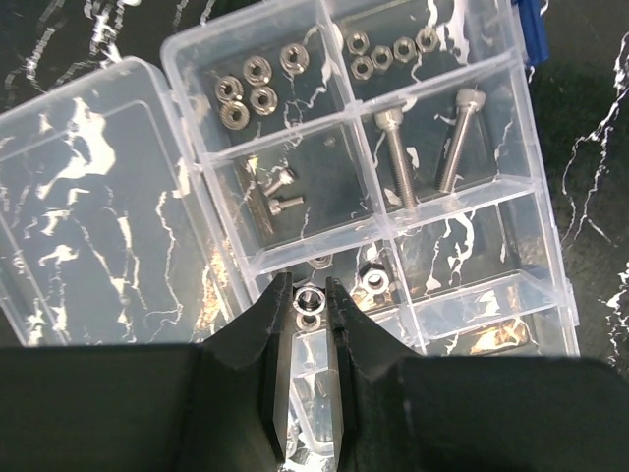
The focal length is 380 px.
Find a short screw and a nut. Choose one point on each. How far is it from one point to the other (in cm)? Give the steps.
Short screw: pixel (285, 176), depth ≈ 18.6 cm
Nut: pixel (380, 54), depth ≈ 17.8 cm
Gap in the image plane ≈ 7.2 cm
Depth gap = 18.6 − 17.8 = 0.8 cm
Total distance = √(gap in the image plane² + depth gap²) = √(7.2² + 0.8²) = 7.2 cm
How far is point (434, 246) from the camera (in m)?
0.199
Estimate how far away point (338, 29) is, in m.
0.179
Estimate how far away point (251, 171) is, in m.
0.194
